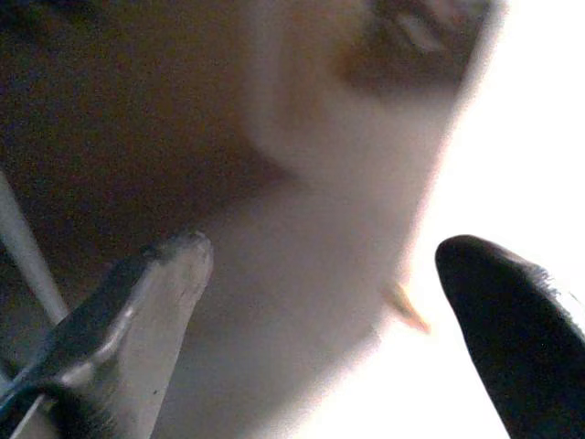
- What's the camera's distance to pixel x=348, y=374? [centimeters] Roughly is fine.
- Roughly 86 cm
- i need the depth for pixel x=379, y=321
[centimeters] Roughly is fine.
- Roughly 90 cm
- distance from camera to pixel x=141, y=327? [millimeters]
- Roughly 64 mm
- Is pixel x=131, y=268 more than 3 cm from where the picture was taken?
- Yes
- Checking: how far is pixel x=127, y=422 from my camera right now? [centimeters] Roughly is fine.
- Roughly 6 cm
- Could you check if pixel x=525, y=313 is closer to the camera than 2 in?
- No
